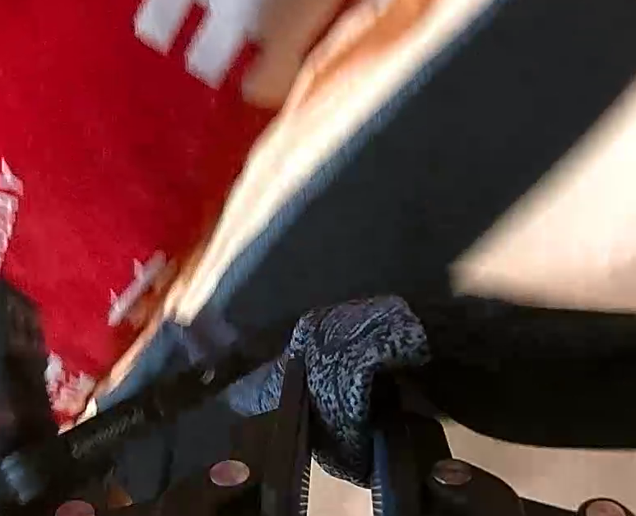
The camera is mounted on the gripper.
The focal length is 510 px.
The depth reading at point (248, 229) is 443 mm.
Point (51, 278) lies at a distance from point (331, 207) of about 356 mm.
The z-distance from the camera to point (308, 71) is 374 mm.
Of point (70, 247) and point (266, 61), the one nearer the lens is point (266, 61).
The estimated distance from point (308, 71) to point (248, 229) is 148 mm.
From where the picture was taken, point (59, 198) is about 443 mm away.
